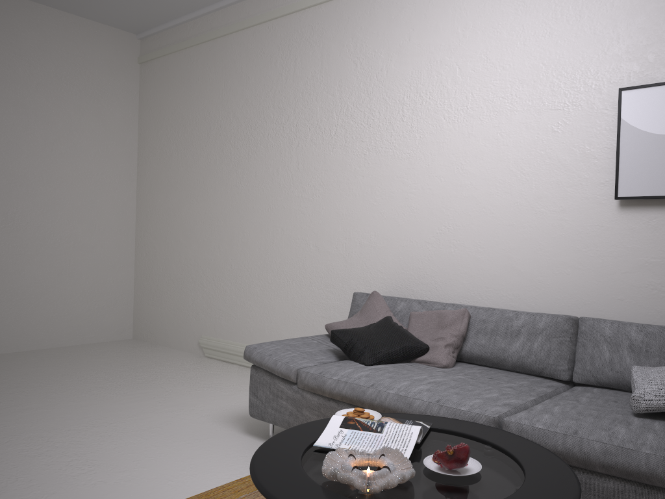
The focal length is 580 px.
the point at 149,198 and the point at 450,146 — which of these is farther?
the point at 149,198

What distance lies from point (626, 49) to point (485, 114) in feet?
2.74

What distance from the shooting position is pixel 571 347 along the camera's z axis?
2.84 meters

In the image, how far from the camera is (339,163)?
4286 millimetres

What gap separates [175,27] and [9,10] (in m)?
1.42

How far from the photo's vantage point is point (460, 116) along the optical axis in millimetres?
3636

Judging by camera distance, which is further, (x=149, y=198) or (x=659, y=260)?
(x=149, y=198)

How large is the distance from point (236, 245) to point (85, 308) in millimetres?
1895

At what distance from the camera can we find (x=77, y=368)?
15.4ft

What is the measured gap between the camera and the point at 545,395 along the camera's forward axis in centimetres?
264

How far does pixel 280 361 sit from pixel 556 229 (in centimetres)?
169

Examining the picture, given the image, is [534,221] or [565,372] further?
[534,221]

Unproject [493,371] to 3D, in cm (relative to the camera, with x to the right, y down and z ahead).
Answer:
(71, 62, 295)

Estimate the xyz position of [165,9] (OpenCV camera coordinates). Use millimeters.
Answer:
(-1776, -2244, 5367)

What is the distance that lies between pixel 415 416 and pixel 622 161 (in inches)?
70.0

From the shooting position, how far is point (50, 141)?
543cm

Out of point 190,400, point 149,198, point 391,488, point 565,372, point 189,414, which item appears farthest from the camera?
point 149,198

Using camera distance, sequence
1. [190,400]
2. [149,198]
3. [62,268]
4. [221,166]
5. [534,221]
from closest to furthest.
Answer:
[534,221] → [190,400] → [221,166] → [62,268] → [149,198]

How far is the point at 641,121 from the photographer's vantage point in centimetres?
290

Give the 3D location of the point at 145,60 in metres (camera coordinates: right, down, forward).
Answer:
(-2.18, -1.97, 5.98)

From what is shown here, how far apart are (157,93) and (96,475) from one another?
14.0 feet

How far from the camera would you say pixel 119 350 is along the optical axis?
548cm

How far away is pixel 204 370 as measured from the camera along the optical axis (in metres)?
4.75
